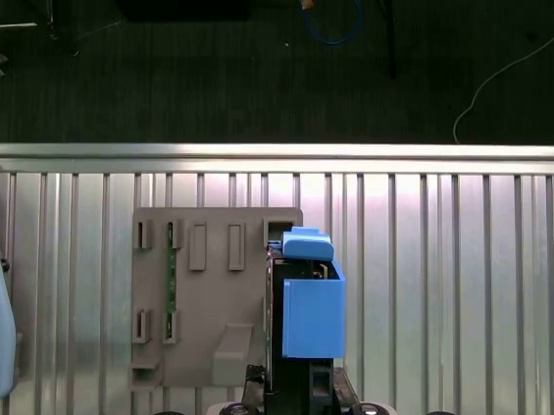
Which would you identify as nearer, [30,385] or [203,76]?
[30,385]

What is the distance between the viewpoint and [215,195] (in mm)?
482

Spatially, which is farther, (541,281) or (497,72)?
(497,72)

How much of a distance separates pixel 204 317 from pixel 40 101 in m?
1.197

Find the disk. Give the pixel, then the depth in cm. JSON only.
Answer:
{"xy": [312, 316], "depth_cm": 12.3}

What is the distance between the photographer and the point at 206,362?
0.463 m

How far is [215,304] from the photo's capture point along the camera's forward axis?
466 millimetres

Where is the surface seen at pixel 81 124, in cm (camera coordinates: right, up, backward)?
(-65.4, 27.9, -129.1)

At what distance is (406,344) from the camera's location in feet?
1.558

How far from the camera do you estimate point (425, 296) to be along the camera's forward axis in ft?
1.571

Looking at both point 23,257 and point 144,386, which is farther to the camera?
point 23,257

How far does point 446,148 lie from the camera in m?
0.487

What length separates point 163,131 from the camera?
4.234ft

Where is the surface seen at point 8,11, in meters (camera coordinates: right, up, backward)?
(-0.912, 0.666, -1.311)

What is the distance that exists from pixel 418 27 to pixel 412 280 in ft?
3.753

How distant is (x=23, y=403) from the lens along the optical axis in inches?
18.32

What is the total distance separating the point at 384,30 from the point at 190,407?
1292 millimetres

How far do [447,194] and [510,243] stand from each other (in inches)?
3.93
